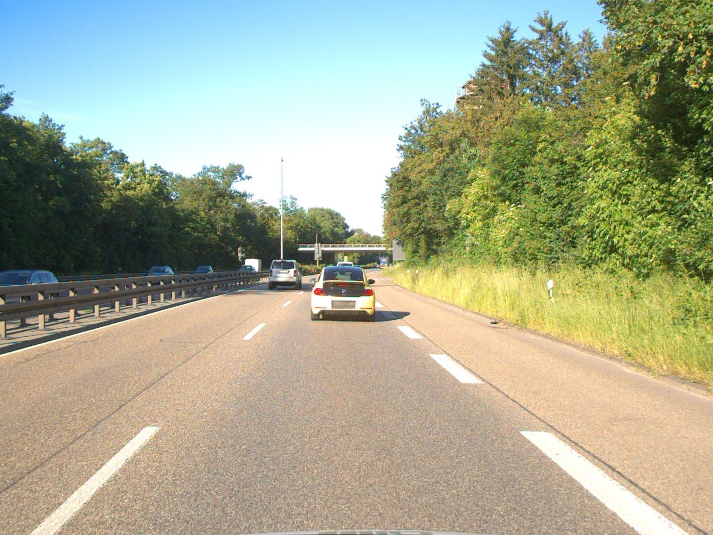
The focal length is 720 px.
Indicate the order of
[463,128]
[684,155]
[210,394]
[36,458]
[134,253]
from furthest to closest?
1. [134,253]
2. [463,128]
3. [684,155]
4. [210,394]
5. [36,458]

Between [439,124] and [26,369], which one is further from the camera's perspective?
[439,124]

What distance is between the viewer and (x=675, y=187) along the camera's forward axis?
644 inches

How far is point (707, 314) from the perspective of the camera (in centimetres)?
1241

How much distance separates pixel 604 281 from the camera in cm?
1780

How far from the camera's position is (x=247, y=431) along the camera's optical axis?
262 inches

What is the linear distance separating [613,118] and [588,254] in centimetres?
417

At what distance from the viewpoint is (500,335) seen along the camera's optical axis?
52.7 ft

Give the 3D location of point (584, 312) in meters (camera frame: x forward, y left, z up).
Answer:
(14.23, -4.47, -0.84)

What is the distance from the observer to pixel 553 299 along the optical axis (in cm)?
1723

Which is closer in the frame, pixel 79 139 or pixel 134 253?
pixel 79 139

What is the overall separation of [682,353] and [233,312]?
14.4 m

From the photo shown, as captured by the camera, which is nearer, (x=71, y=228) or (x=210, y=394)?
(x=210, y=394)

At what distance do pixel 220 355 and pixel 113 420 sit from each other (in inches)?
197

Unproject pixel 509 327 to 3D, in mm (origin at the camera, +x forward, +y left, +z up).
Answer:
(18473, -3896, -1472)

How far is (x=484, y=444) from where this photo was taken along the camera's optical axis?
6.36m

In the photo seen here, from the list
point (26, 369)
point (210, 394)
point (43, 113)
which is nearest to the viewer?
point (210, 394)

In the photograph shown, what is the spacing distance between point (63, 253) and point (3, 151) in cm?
1511

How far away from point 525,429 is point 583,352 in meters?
7.00

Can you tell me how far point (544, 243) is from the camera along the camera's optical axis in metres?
27.9

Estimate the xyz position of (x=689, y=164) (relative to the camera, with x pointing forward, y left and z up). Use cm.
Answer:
(1595, -728, 214)

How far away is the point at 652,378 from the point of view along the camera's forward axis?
10.4 metres

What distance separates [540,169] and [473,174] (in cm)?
1617
